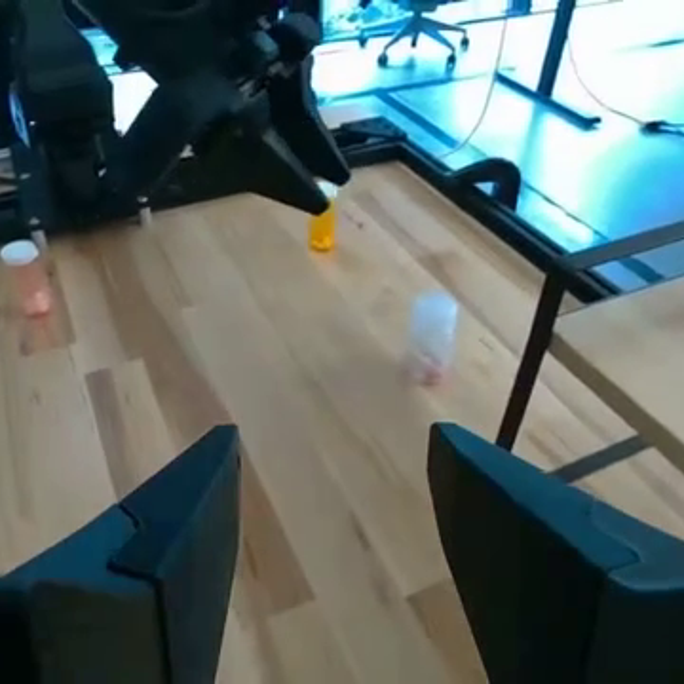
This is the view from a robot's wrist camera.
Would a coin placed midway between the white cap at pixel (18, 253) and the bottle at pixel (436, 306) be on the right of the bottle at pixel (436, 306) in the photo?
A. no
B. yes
A
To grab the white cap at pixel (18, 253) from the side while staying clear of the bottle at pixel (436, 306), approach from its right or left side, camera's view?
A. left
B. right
A
